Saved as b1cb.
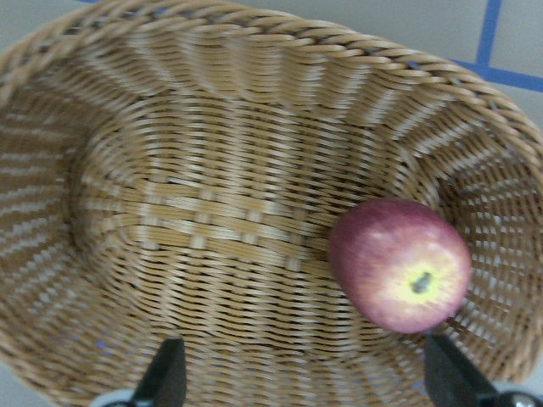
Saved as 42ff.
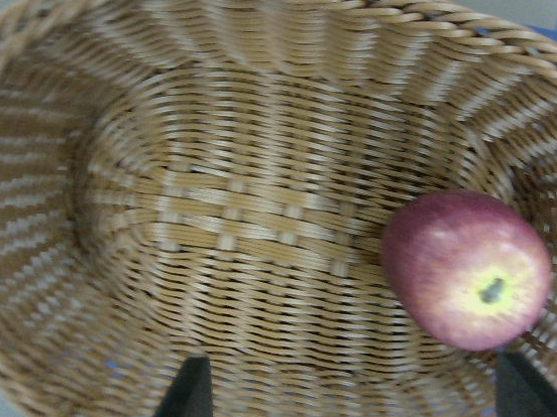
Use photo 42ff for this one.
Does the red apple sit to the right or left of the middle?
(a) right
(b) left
(a) right
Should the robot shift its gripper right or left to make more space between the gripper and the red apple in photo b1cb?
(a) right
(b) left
(b) left
